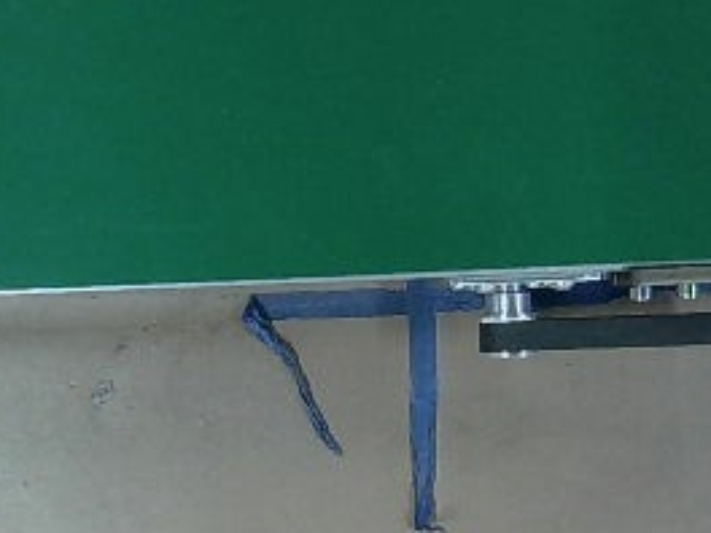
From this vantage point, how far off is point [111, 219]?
38.8 cm
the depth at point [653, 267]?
39.9 cm
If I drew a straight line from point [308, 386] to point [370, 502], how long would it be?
4.9 cm
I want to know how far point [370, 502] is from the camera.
46.1 cm
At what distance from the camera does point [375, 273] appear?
39.1 cm
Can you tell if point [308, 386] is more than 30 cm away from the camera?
yes
